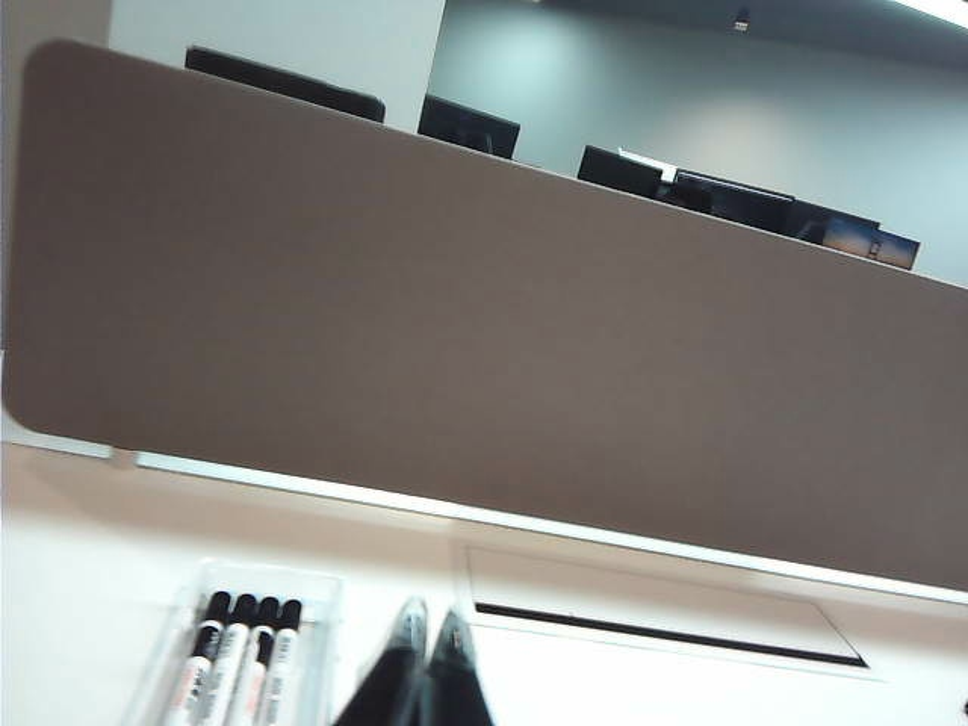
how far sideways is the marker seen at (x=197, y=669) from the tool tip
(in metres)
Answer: Should be 0.168 m left.
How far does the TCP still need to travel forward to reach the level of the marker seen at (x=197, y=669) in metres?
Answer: 0.200 m along the approach axis.
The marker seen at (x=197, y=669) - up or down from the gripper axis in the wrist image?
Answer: Down, toward the marker seen at (x=197, y=669).
